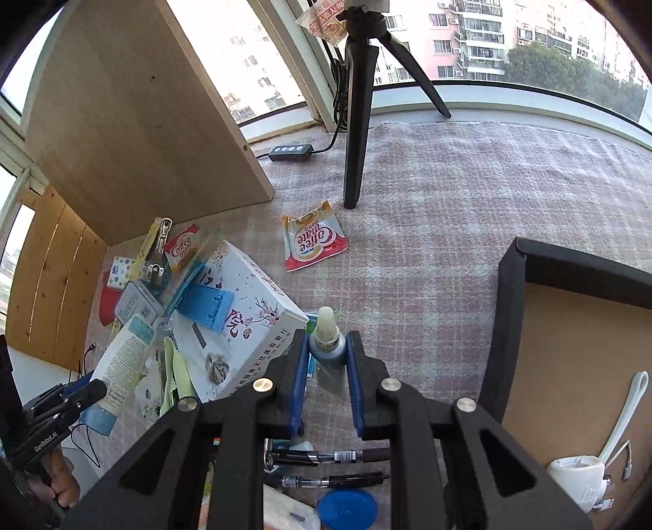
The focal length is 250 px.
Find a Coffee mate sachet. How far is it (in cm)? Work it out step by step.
Pixel: (313, 240)
Opposite edges: (286, 244), (339, 225)
Apparent size = √((339 - 286)² + (244 - 225)²) = 56 px
Actual size ≈ 5.6 cm
Depth = focal length × actual size / apparent size = 250 × 5.6 / 56 = 25.0 cm
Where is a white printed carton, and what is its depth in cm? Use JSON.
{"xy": [244, 318], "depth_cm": 18.8}
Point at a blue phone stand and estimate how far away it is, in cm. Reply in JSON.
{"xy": [205, 305], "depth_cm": 20.8}
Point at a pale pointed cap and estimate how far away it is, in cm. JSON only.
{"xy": [327, 330], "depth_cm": 10.4}
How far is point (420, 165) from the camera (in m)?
0.239
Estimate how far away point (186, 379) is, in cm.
18.8
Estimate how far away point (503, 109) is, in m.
0.224
